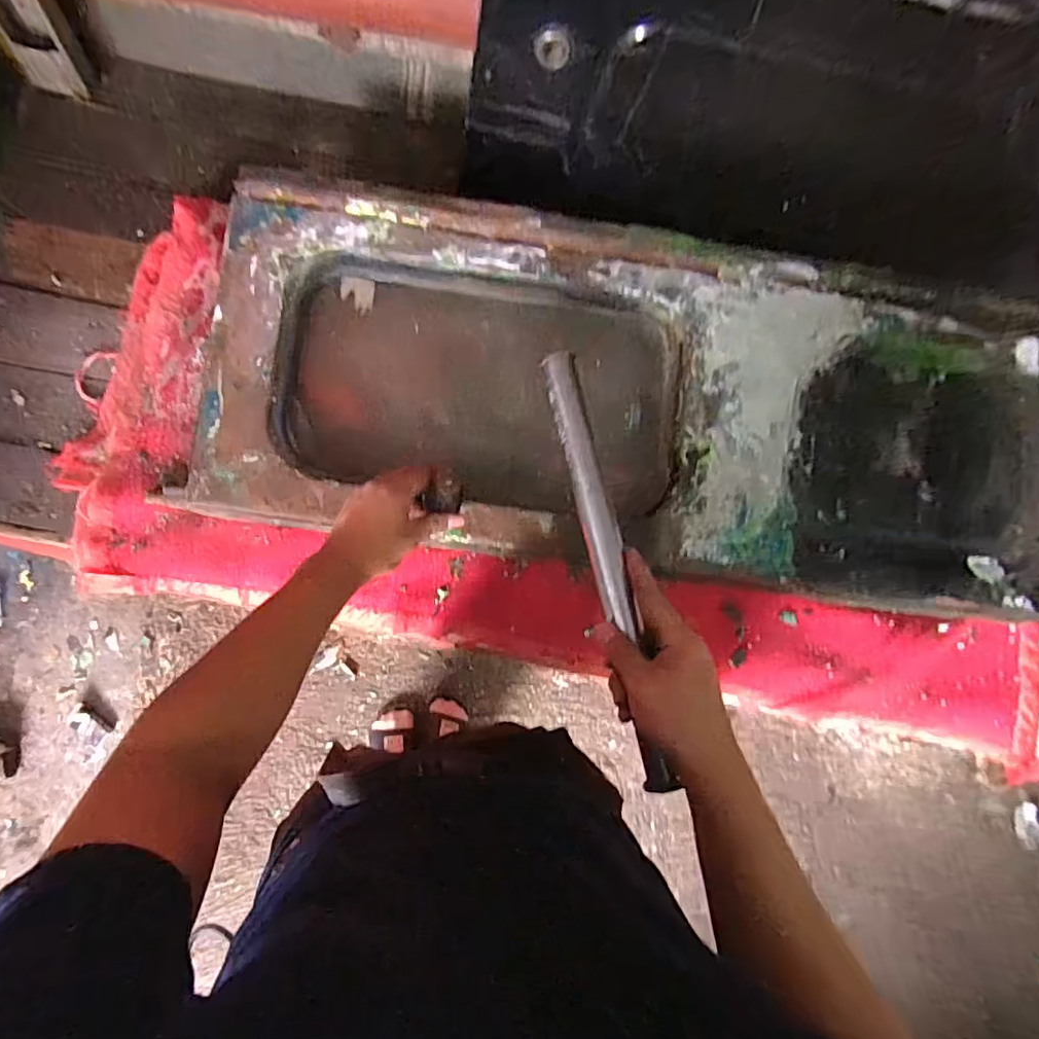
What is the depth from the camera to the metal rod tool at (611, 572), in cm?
43.6
